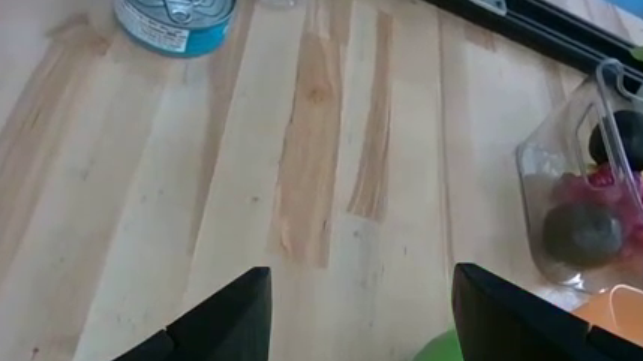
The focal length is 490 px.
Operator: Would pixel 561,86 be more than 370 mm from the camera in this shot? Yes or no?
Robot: Yes.
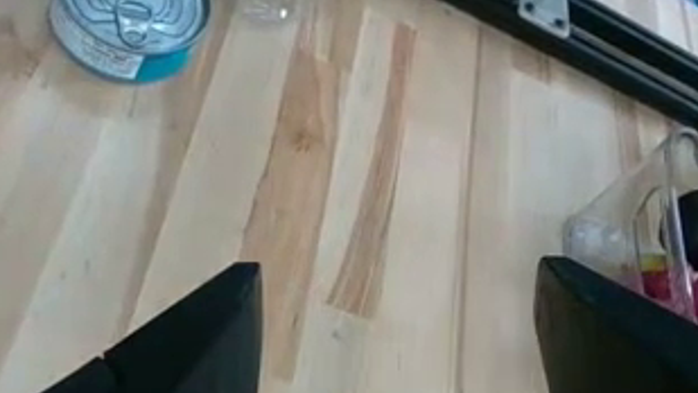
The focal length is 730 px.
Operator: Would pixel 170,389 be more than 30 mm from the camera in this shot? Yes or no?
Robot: Yes.
